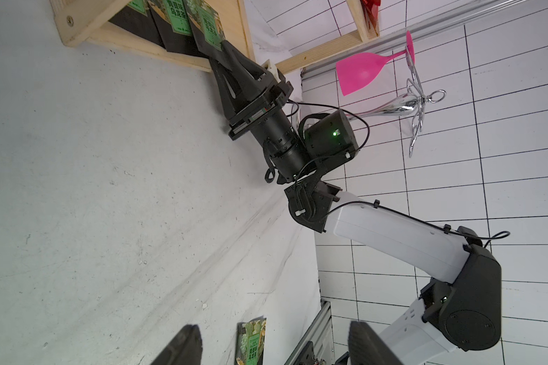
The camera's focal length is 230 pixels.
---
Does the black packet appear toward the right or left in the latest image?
left
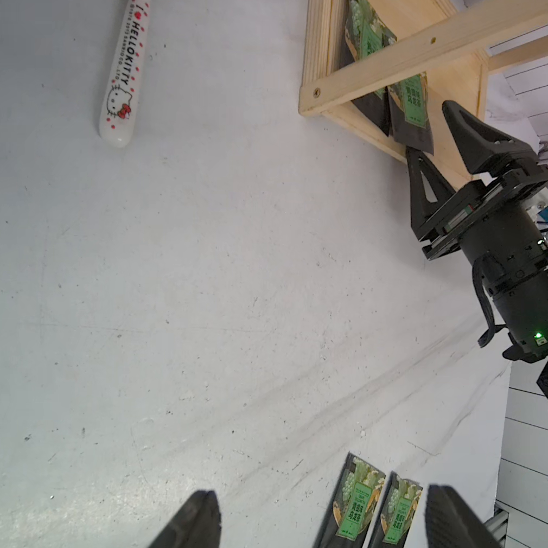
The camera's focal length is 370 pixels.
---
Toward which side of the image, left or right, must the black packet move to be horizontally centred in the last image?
left
